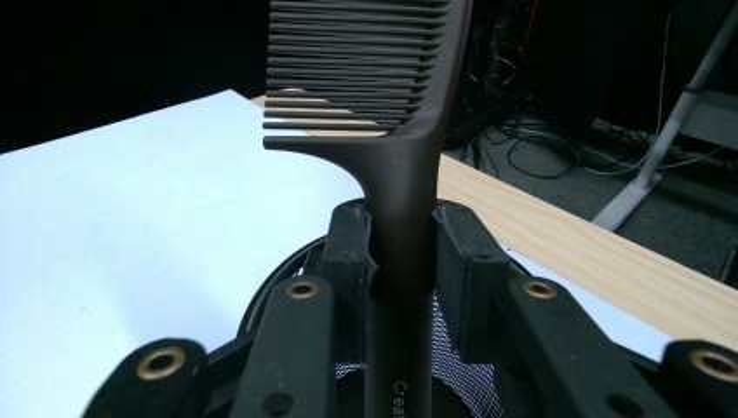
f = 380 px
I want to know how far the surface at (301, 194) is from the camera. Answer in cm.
About 31.5 centimetres.
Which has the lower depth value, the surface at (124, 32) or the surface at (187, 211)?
The surface at (187, 211).
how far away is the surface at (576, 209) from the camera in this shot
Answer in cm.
About 128.7 centimetres.
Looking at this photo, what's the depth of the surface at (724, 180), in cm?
About 141.2 centimetres.
